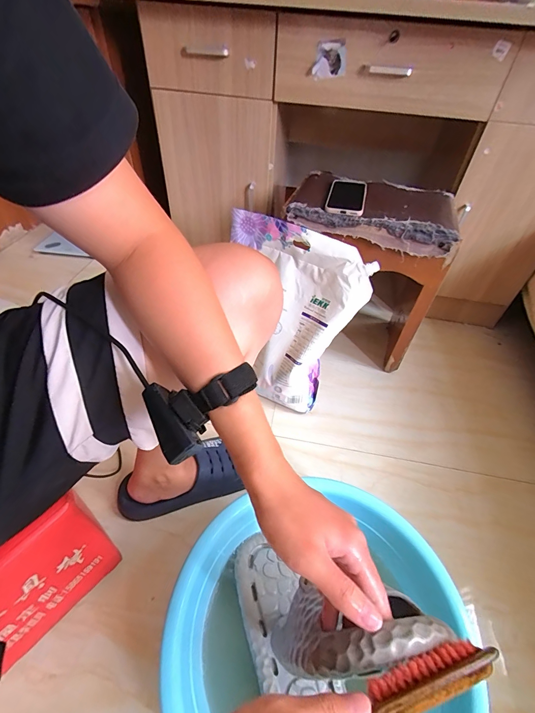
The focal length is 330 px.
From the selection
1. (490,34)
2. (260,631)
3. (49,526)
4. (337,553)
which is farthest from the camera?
(490,34)

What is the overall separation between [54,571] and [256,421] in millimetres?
404

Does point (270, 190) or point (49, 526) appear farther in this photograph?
point (270, 190)

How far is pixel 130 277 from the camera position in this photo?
0.945 ft

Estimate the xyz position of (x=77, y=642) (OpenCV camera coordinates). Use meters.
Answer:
(-0.301, 0.453, 0.522)

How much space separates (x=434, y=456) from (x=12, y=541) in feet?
2.618

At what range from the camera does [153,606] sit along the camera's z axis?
1.824ft

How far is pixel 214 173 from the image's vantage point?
2.977 ft

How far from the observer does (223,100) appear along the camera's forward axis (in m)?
0.797

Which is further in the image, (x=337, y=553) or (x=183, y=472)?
(x=183, y=472)

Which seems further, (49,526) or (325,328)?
(325,328)

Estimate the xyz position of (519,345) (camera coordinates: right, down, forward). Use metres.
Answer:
(0.808, -0.037, 1.056)

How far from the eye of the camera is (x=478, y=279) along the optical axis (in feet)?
3.354

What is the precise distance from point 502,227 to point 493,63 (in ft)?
1.291

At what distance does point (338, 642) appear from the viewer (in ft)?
0.825

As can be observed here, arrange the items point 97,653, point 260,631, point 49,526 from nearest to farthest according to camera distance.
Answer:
1. point 49,526
2. point 260,631
3. point 97,653

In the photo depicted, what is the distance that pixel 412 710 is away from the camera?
0.228 meters

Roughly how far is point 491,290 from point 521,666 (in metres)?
0.904

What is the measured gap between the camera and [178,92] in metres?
0.792

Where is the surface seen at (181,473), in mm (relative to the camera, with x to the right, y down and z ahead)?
(-157, 213, 598)

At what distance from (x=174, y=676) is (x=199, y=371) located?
38.5cm

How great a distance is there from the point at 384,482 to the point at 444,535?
0.145 m

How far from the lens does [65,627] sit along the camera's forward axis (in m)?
0.533
